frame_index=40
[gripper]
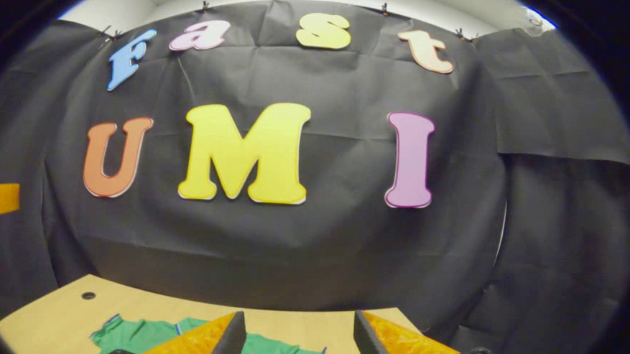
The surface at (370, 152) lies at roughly 0.623 m from the camera.
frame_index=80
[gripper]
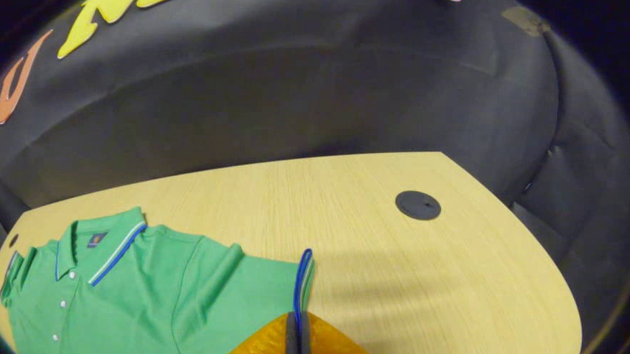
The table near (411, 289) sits 0.143 m from the camera.
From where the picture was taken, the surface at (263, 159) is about 0.346 m away.
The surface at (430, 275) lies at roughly 0.154 m from the camera.
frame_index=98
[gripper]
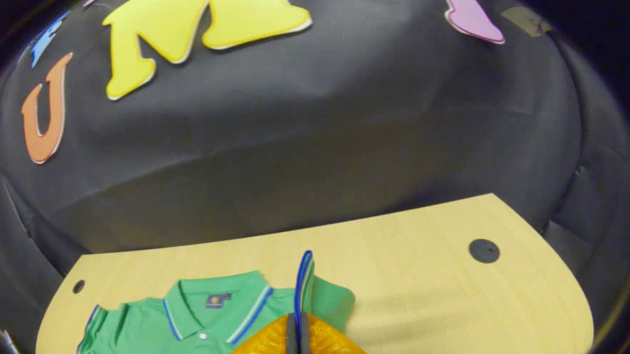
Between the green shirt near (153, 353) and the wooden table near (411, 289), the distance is 0.355 m.
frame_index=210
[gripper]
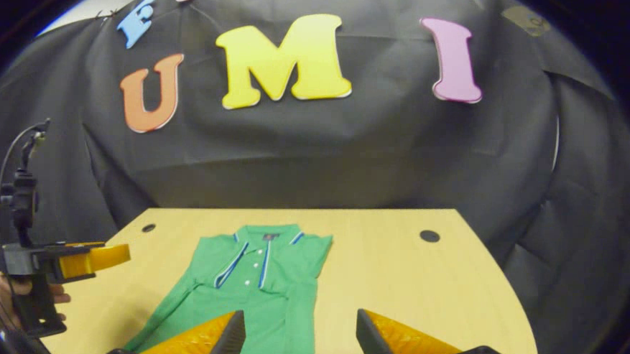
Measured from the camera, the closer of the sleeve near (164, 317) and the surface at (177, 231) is the sleeve near (164, 317).
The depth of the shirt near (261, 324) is 0.275 m.
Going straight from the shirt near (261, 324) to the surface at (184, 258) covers 0.283 m.
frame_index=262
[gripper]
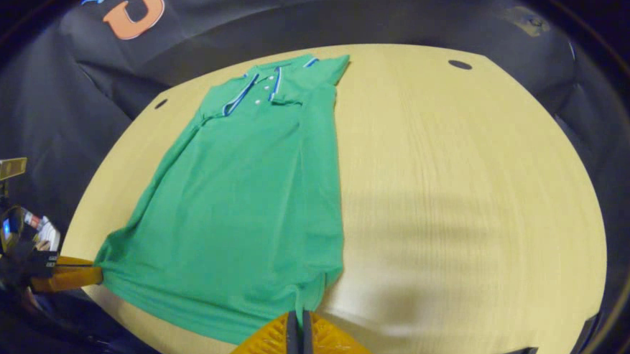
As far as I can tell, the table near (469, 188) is 0.200 m from the camera.
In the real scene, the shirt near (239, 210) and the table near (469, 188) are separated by 0.245 m, point to point.
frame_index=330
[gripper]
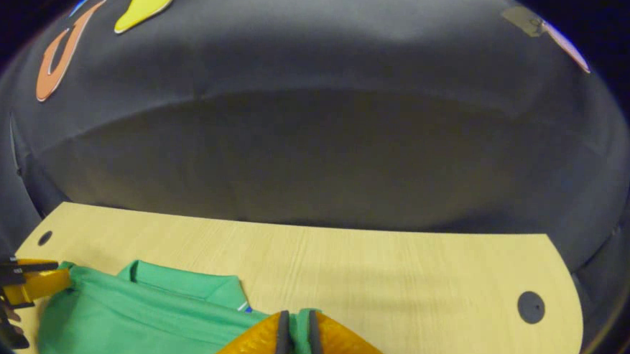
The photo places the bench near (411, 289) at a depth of 0.188 m.
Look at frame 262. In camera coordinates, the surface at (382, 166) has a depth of 0.241 m.
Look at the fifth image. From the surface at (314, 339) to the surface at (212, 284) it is 0.140 m.
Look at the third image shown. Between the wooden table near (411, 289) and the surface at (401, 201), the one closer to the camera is the wooden table near (411, 289).
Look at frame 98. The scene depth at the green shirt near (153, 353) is 0.149 m.
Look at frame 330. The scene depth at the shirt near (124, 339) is 0.096 m.
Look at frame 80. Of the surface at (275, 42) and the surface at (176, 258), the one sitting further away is the surface at (275, 42).
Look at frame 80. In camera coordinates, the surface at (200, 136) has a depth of 0.298 m.
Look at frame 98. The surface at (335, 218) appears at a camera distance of 0.393 m.
